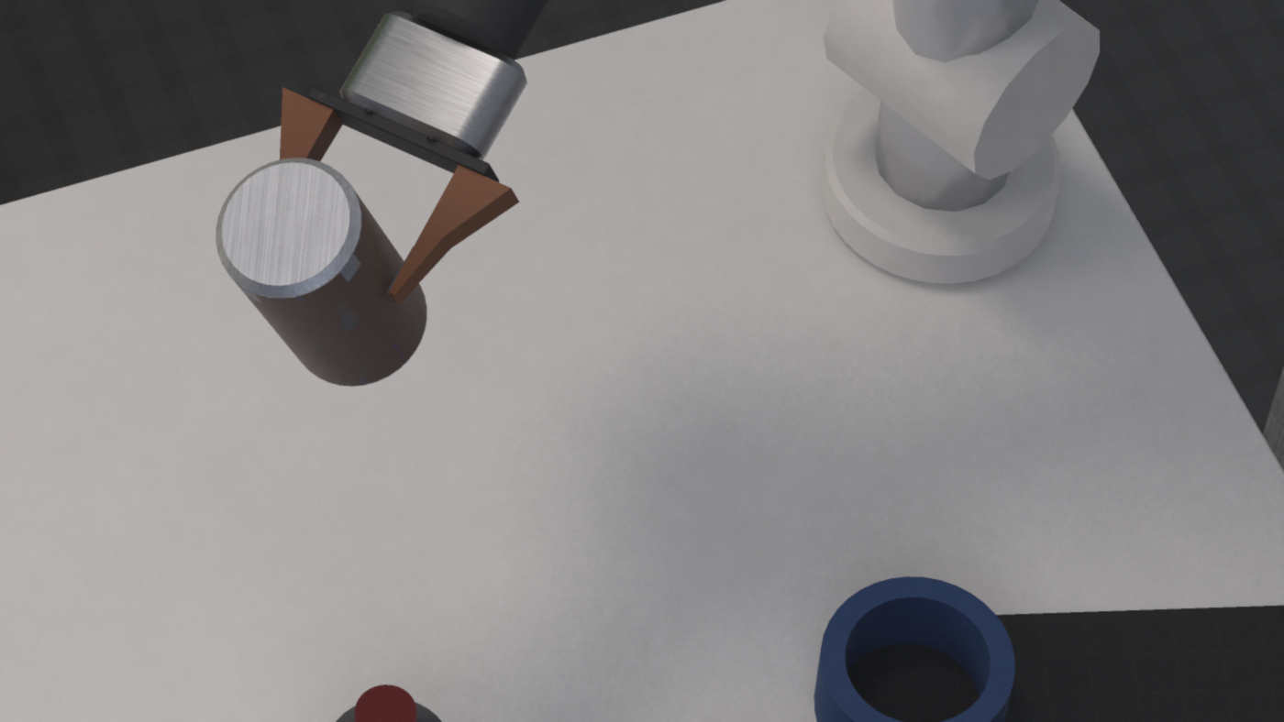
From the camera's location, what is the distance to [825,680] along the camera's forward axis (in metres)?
1.877

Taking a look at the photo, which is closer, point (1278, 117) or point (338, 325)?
point (338, 325)

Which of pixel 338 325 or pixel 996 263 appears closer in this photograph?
pixel 338 325

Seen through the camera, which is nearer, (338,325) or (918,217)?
(338,325)

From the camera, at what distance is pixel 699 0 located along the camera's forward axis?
10.782ft

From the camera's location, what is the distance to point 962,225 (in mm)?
2066

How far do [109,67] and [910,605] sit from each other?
149.6 cm

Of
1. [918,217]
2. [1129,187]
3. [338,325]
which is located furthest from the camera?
[1129,187]

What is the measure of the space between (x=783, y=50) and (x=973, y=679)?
0.444 meters

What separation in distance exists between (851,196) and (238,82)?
1.246 m

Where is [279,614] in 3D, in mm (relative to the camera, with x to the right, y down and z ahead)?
(-195, 136, 1946)

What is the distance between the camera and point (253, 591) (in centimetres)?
195.4

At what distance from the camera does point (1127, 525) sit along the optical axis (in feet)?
6.547

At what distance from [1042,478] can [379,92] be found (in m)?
0.533

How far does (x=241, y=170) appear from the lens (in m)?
2.117

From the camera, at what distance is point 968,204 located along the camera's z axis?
6.792 ft

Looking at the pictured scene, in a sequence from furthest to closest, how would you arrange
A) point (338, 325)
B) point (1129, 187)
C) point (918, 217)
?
point (1129, 187) > point (918, 217) > point (338, 325)

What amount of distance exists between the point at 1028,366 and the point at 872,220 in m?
0.121

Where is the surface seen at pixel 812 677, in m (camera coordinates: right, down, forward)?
(0.091, 0.169, 1.934)

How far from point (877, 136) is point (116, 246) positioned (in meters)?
0.442

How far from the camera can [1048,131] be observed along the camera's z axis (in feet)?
6.660

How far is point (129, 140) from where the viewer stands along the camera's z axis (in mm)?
3175

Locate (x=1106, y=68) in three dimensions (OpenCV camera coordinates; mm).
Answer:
(417, -263, 3256)
